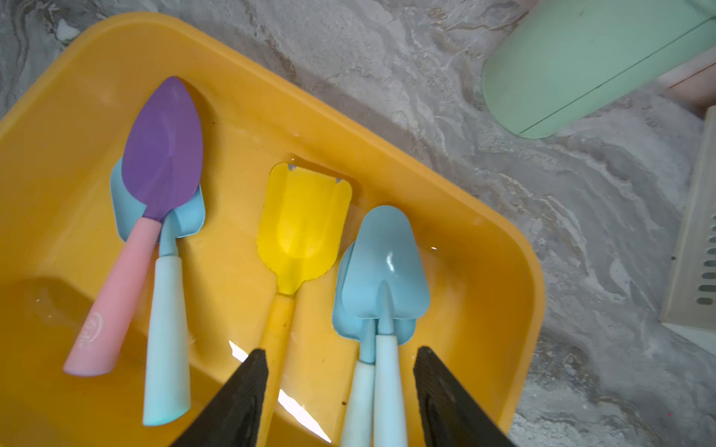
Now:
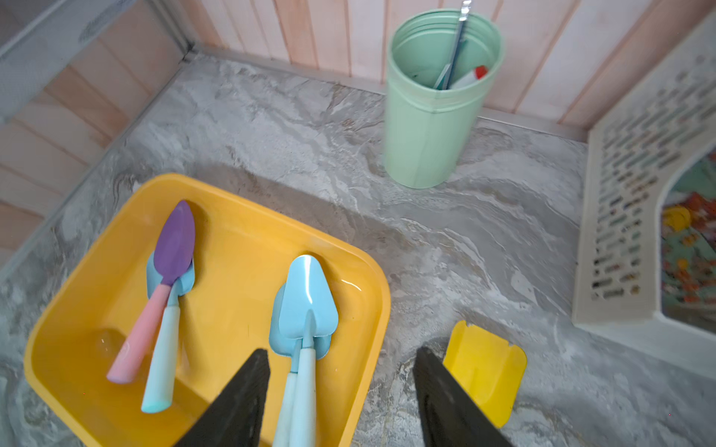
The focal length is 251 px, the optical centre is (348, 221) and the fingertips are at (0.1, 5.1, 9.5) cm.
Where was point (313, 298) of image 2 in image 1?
[397, 268]
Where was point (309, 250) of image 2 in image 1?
[393, 199]
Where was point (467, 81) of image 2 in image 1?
out of view
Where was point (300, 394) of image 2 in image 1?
[386, 393]
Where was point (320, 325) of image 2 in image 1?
[401, 303]
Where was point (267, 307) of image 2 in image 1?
[321, 267]
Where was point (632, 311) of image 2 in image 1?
out of view
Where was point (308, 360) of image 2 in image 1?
[393, 350]
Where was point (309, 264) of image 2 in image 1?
[395, 219]
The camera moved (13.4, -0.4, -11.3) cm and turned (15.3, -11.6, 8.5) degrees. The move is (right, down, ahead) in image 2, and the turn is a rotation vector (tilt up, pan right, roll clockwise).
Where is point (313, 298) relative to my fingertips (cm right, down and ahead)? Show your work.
Same point in image 1: (397, 268)
Lens distortion: small
Corrected for the turn = (397, 268) rotated by (-15.3, 11.6, -8.5) degrees = (473, 335)
Parallax in x = 473 - 313 = 160 px
Pixels from centre = 473 - 348 = 125 px
Depth = (focal length · move right - pixels from centre · move ahead) / parallax = (251 · 13.4 - 125 · (-11.3)) / 160 = (3363.4 - (-1412.5)) / 160 = 4775.9 / 160 = 29.8 cm
Right of the camera ≈ -4.1 cm
Down from the camera ≈ 8.6 cm
From the fingertips = (right, down, depth) - fingertips = (-4.1, 8.6, 29.8) - (0.1, 5.1, 9.5) = (-4.2, 3.5, 20.3) cm
Between the fingers? no
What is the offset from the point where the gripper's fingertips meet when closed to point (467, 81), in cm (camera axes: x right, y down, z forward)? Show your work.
Same point in image 1: out of view, so can't triangulate
Depth ≈ 25.1 cm
Right of the camera ≈ 11.9 cm
Down from the camera ≈ -13.1 cm
From the fingertips = (right, down, depth) - fingertips = (11.9, -13.1, 25.1) - (0.1, 5.1, 9.5) = (11.8, -18.2, 15.6) cm
Between the fingers? no
